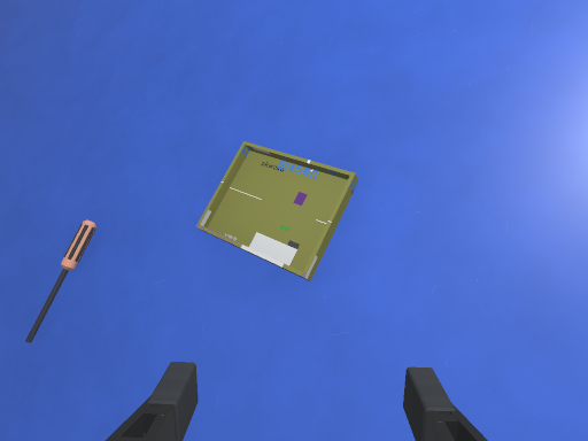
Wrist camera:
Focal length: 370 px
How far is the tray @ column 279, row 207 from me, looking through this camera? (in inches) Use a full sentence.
The estimated depth of the tray @ column 279, row 207 from the camera is 11.9 in.

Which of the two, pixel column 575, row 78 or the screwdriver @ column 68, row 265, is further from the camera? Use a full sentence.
Looking at pixel column 575, row 78 and the screwdriver @ column 68, row 265, the one further back is the screwdriver @ column 68, row 265.

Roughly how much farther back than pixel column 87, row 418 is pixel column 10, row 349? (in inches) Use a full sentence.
The offset in depth of pixel column 10, row 349 relative to pixel column 87, row 418 is 2.3 in.

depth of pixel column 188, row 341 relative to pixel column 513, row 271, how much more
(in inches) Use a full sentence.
The camera's distance to pixel column 188, row 341 is greater than its distance to pixel column 513, row 271 by 2.5 in.

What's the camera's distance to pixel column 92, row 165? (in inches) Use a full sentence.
The depth of pixel column 92, row 165 is 16.3 in.

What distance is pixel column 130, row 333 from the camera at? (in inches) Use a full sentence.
From the viewpoint of this photo, pixel column 130, row 333 is 12.3 in away.

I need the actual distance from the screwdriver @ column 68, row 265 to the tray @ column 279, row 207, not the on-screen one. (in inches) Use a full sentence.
From the screwdriver @ column 68, row 265 to the tray @ column 279, row 207 it is 8.6 in.

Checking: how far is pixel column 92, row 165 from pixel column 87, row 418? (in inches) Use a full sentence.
Going straight from pixel column 92, row 165 to pixel column 87, row 418 covers 10.1 in.

